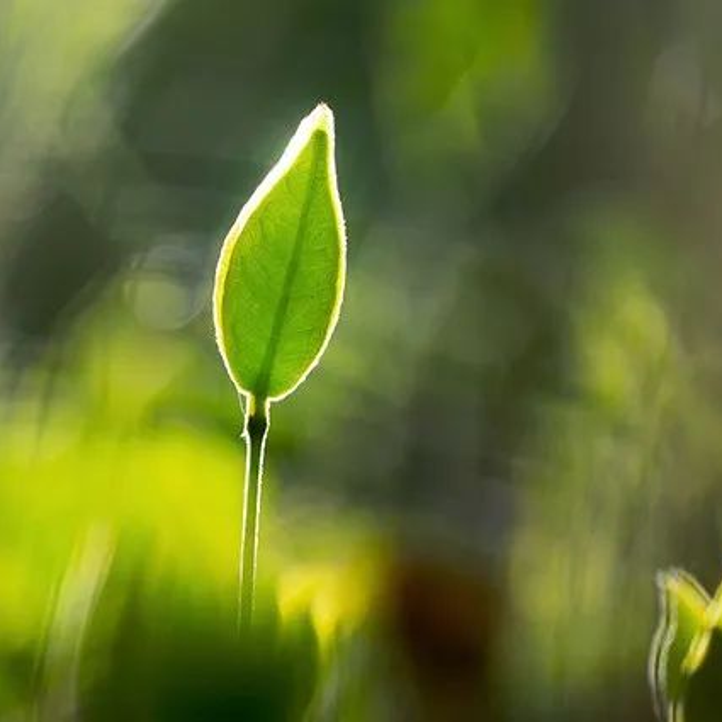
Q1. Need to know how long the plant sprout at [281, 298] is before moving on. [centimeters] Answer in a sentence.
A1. I'd guess 7.3 centimeters.

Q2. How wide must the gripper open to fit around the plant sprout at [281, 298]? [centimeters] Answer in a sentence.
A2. My estimate is 1.7 centimeters.

